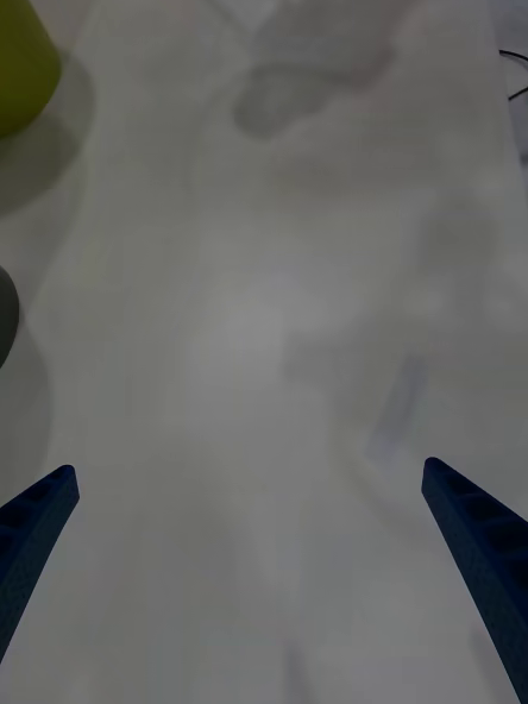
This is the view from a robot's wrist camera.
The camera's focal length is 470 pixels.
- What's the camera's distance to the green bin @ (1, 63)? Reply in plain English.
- 42.8 centimeters from the camera.
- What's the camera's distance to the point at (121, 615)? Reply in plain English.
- 32.6 centimeters from the camera.
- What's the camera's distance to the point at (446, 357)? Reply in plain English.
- 34.0 centimeters from the camera.
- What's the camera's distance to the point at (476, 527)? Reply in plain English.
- 11.1 centimeters from the camera.
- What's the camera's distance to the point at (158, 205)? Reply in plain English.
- 42.5 centimeters from the camera.
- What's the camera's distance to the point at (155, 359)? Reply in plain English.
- 38.0 centimeters from the camera.
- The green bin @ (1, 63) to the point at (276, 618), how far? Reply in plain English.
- Just about 52.9 centimeters.
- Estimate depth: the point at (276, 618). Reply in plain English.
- Roughly 30.7 centimeters from the viewpoint.
